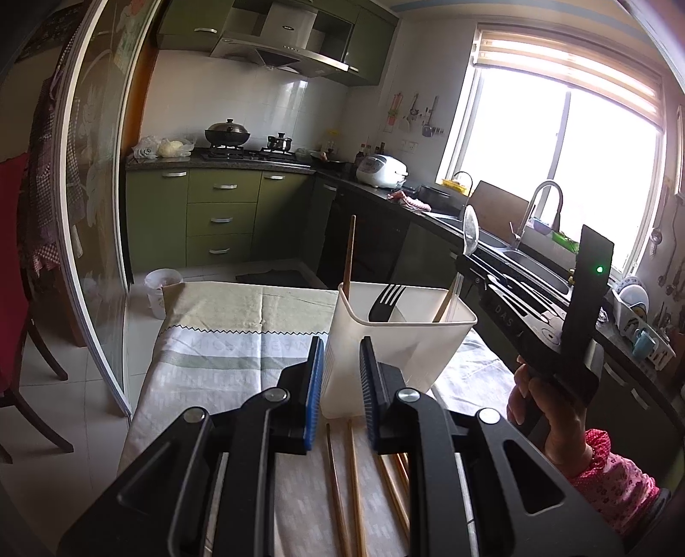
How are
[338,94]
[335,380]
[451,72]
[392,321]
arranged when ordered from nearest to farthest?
[335,380] < [392,321] < [451,72] < [338,94]

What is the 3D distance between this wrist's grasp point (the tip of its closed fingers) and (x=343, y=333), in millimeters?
95

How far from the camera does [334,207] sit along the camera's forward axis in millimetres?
1602

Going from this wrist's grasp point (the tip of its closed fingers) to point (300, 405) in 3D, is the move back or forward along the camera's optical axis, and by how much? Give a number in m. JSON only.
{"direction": "back", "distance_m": 0.052}

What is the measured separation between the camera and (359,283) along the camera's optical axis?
0.847 ft

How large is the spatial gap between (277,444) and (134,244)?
1.742 metres

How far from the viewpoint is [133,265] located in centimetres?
131.4

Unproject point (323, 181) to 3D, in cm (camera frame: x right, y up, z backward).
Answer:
(-10.9, 66.4, -166.4)

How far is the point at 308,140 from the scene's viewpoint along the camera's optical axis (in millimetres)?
2093

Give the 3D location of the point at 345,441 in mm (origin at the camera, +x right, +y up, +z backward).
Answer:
(6, -182, -259)

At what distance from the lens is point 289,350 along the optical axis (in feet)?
1.211

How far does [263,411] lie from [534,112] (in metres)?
1.921

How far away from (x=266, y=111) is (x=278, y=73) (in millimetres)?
355

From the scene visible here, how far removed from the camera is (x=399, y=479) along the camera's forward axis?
22.5 cm

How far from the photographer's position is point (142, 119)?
3.931ft

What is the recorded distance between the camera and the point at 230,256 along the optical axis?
5.623 feet

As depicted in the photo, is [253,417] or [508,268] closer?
[253,417]

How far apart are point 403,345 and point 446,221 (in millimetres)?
1208

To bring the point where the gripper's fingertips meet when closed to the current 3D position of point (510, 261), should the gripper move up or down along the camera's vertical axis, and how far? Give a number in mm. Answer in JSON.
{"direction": "up", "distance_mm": 113}

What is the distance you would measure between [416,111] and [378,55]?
0.633 meters

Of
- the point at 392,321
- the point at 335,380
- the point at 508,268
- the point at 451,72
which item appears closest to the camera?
the point at 335,380

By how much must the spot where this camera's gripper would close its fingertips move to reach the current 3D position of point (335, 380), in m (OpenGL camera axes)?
(-0.004, -0.062, -0.115)

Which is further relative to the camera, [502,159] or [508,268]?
[502,159]

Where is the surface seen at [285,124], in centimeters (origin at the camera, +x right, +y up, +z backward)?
(-46.1, 130.7, -189.9)

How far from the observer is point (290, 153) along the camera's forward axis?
1.875 meters

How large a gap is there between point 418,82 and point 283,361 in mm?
2115
